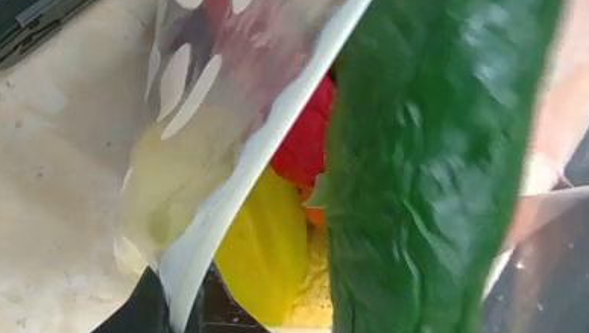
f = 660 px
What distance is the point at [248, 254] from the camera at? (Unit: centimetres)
24 centimetres

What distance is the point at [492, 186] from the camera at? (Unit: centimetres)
14 centimetres

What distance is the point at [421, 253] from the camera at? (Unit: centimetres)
14 centimetres

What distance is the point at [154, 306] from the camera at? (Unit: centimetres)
10 centimetres

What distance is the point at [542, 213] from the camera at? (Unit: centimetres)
39 centimetres

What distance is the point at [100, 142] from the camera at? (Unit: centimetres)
31 centimetres

